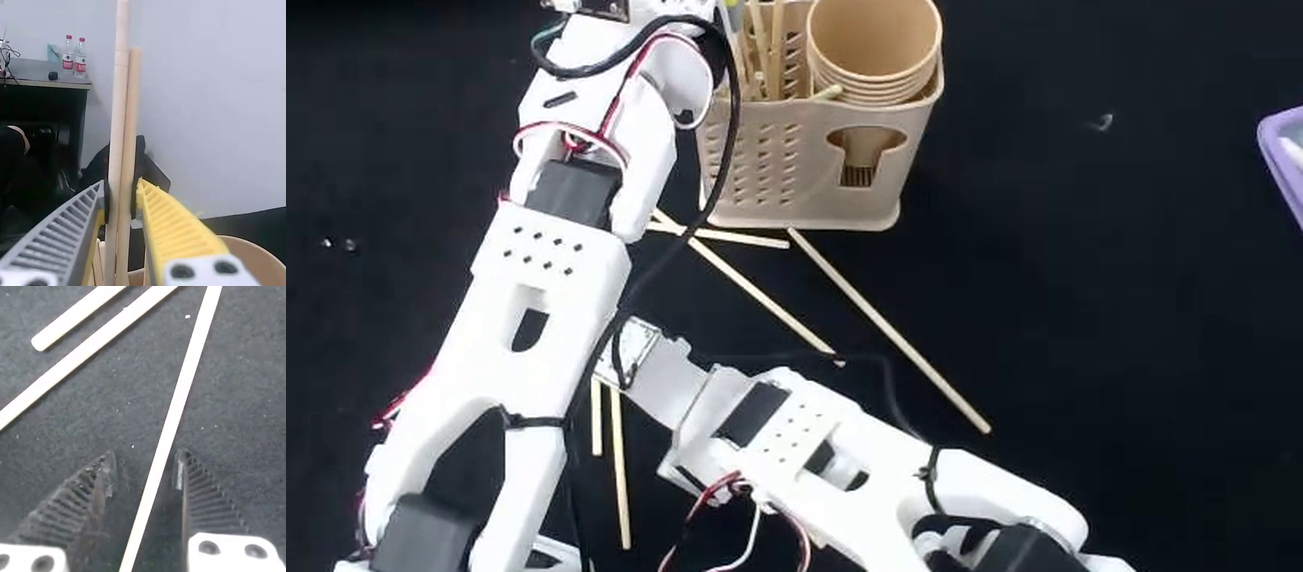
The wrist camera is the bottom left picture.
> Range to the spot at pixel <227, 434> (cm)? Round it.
12 cm
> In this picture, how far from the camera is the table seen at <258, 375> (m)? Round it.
0.12 m
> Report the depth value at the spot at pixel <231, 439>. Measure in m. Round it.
0.12 m
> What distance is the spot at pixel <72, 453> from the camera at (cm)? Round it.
12 cm
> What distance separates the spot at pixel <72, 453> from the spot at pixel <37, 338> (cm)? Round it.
5 cm
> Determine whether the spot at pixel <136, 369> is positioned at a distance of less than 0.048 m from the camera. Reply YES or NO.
NO
